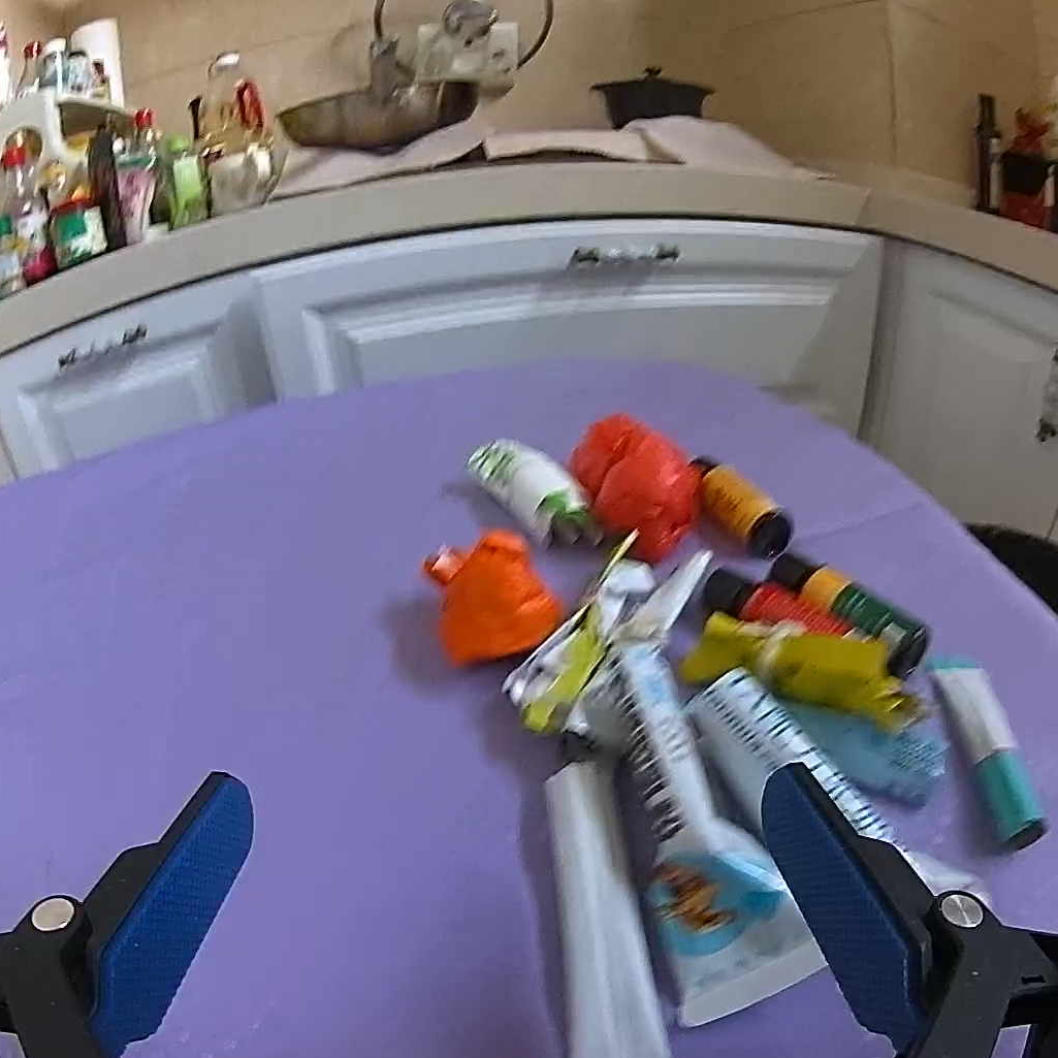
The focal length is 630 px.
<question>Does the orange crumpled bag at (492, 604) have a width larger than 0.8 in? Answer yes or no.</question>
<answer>yes</answer>
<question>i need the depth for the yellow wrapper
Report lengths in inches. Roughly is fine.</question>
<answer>I'd say 7 in.</answer>
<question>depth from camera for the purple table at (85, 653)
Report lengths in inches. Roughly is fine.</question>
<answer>Estimated at 10 in.</answer>
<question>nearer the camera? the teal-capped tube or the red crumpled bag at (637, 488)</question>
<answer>The teal-capped tube, by the look of it.</answer>
